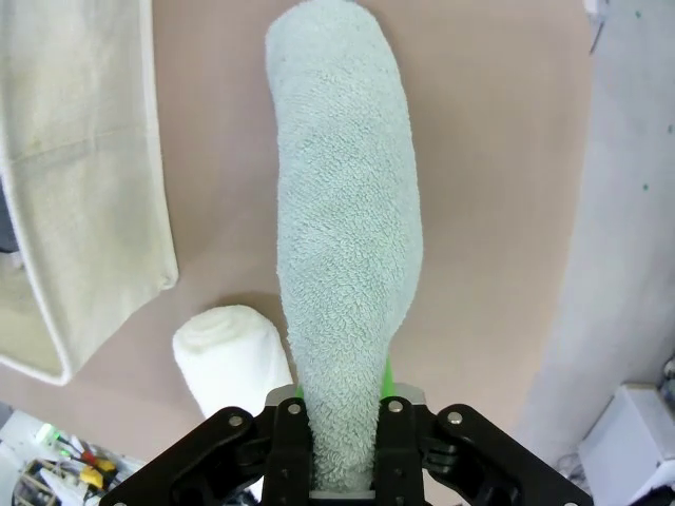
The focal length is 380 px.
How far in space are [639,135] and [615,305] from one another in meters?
0.66

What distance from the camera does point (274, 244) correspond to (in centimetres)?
29.6

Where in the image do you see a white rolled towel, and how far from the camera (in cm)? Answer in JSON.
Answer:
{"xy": [231, 358], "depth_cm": 26.7}

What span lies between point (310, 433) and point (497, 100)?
0.23 metres

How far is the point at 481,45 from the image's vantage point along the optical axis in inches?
8.42

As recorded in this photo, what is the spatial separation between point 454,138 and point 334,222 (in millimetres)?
162

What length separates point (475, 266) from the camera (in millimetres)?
283

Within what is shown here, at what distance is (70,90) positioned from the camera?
0.17 metres

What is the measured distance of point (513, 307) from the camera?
294mm

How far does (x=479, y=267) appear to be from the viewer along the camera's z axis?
0.926 feet

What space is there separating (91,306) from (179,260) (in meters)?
0.11

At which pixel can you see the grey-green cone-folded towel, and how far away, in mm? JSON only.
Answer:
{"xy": [344, 211], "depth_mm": 126}

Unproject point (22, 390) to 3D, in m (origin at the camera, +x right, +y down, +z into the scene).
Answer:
(-0.558, 0.225, 0.482)

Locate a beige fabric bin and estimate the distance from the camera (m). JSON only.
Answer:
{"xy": [90, 190], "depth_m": 0.203}

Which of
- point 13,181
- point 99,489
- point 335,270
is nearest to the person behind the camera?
point 335,270

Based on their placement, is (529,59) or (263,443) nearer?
(263,443)

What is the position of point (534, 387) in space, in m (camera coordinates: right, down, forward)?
(0.840, 0.534, 1.440)

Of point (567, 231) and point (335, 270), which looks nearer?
point (335, 270)

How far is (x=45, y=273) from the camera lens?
6.63 inches

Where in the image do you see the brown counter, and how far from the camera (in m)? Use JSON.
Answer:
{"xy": [484, 211], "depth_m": 0.263}

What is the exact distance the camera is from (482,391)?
33.6 centimetres
